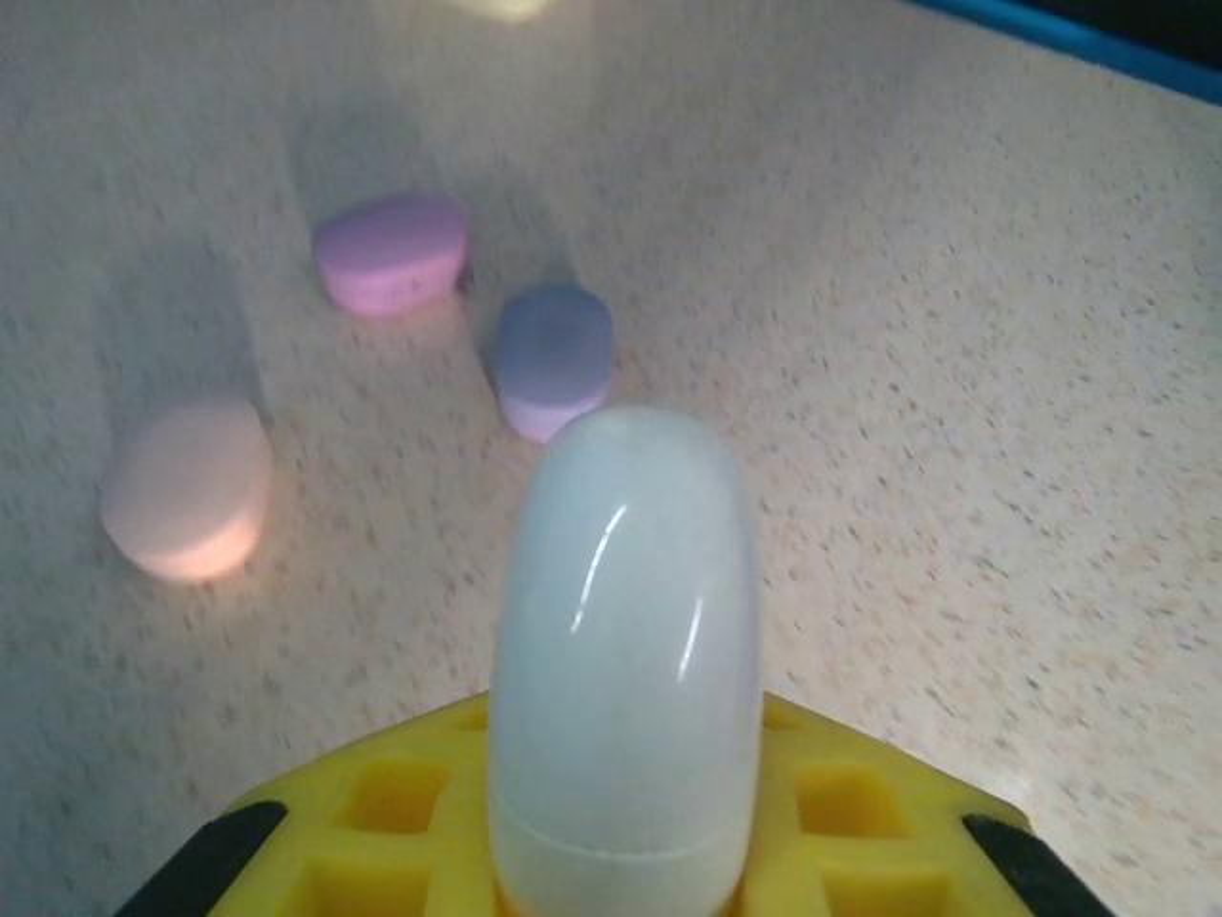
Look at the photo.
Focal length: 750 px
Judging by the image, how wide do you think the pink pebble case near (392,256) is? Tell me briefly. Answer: Close to 5.6cm.
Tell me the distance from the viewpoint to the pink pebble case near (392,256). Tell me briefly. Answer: 27.2cm or so.
